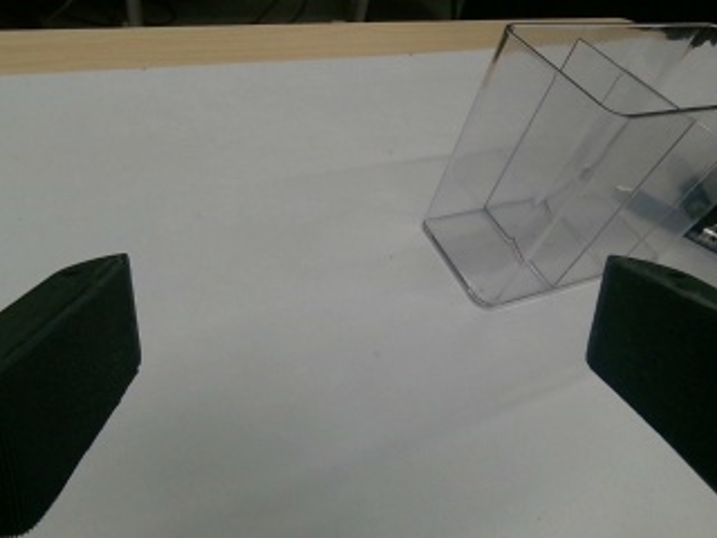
distance from pixel (691, 184) to the organizer @ (574, 169) is roughly 2.8 in
distance from pixel (254, 106) to pixel (303, 310) is roughly 6.0 in
distance from pixel (146, 232) to pixel (664, 227) is roughly 9.3 in
